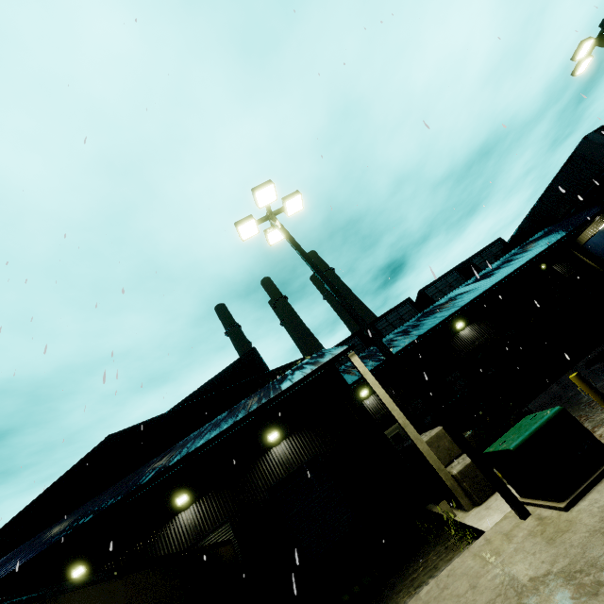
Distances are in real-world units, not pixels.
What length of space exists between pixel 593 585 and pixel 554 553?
971mm

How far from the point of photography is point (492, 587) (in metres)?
4.51

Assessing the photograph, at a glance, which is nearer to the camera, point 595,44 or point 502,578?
point 502,578

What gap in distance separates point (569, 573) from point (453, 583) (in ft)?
7.35

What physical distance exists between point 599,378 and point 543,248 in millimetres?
11778

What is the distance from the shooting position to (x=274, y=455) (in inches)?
587

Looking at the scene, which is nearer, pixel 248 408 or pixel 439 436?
pixel 439 436

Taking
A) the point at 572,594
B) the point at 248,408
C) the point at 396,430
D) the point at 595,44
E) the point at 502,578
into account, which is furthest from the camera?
the point at 396,430

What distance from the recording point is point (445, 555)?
8211 millimetres

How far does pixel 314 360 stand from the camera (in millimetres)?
13766

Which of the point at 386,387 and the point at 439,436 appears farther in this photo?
the point at 386,387

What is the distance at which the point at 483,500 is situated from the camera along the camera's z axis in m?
8.16

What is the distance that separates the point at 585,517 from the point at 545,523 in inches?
28.6

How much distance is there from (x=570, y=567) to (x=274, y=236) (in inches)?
395

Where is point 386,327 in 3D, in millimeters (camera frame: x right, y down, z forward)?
(7670, 2271, 27422)

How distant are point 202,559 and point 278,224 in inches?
462

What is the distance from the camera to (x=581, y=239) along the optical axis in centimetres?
2534

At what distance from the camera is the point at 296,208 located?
1040 cm

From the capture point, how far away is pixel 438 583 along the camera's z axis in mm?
5594

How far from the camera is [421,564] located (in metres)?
8.88

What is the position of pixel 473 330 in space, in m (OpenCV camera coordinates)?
(13.13, 2.21, 23.16)

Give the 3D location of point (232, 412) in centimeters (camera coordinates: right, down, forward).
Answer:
(-309, 495, 1347)

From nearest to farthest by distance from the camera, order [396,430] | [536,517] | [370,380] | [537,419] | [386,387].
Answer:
1. [536,517]
2. [537,419]
3. [370,380]
4. [396,430]
5. [386,387]
